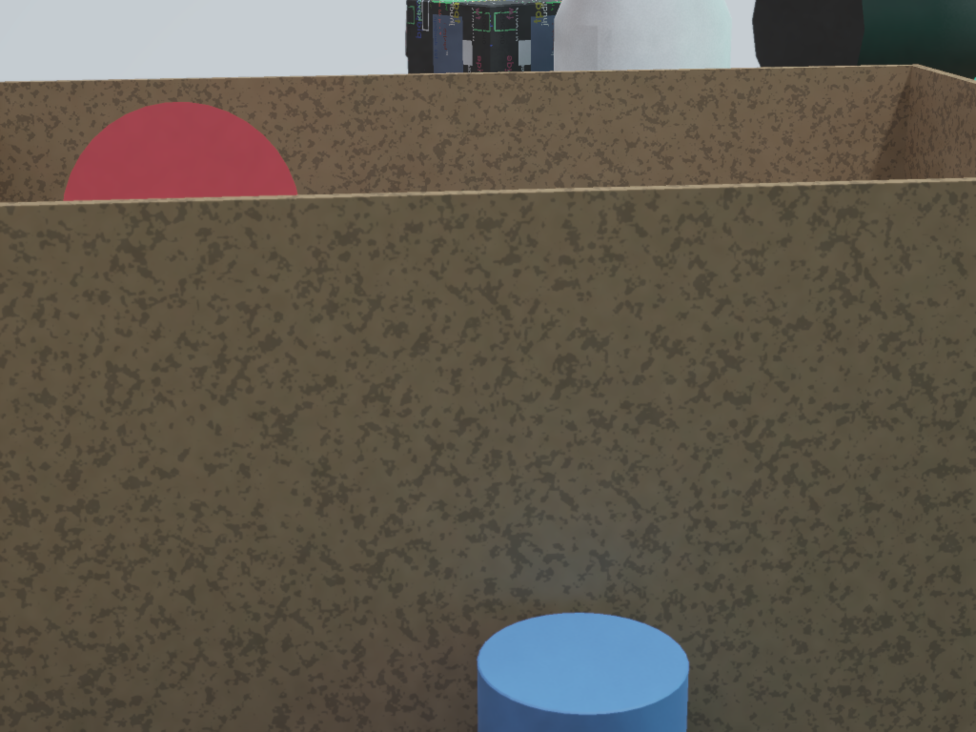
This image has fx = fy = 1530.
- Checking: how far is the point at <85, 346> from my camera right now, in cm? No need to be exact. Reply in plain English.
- It's 36 cm away.
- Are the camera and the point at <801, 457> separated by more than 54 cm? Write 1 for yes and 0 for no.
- 0
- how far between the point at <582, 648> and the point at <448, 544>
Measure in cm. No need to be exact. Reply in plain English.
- About 4 cm apart.
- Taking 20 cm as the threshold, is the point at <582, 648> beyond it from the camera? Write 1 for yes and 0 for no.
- 1
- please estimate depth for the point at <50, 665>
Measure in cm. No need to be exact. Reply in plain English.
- I'd say 38 cm.
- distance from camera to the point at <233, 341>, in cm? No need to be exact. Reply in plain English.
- Roughly 36 cm.
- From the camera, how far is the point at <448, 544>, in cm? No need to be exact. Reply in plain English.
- It's roughly 38 cm from the lens.
